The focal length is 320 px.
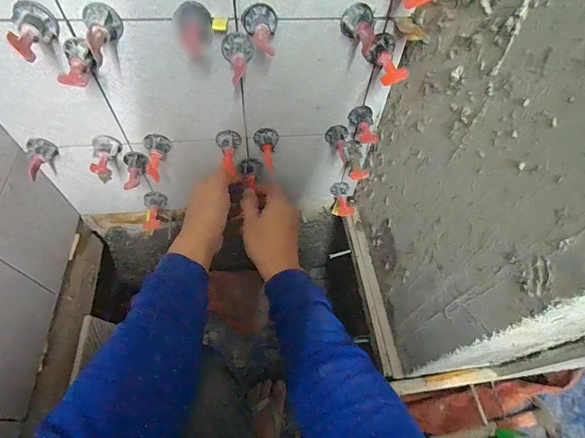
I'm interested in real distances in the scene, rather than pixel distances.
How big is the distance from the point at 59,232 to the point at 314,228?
18.06 inches

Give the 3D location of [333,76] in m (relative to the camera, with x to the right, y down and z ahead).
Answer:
(0.047, -0.164, 0.373)

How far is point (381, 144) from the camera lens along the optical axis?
0.444m

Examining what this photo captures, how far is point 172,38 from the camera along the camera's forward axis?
315 mm

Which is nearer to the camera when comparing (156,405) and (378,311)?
(156,405)

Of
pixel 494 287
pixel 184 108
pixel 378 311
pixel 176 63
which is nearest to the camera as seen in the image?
pixel 494 287

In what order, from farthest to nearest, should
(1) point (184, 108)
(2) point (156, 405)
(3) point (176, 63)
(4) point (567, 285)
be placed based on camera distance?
(1) point (184, 108) → (3) point (176, 63) → (2) point (156, 405) → (4) point (567, 285)

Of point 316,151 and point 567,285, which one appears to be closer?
point 567,285

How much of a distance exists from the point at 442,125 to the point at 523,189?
0.109 metres

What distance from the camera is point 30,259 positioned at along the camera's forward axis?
0.407 metres

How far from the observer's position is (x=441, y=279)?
0.318 metres

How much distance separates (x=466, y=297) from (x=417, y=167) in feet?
0.463

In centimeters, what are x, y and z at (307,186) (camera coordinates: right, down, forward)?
(2.5, -5.5, 54.1)

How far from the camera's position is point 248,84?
36.9 cm

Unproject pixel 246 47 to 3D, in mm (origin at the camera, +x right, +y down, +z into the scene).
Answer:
(-46, -174, 330)

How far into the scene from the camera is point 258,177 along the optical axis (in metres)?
0.477

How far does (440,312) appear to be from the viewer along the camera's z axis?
0.322 m

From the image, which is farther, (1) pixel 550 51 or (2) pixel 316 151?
(2) pixel 316 151

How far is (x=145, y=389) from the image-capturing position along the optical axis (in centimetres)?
28.7

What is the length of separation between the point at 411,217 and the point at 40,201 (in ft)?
1.564

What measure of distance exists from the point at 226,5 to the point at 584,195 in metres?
0.308

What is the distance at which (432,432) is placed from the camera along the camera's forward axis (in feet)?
2.298
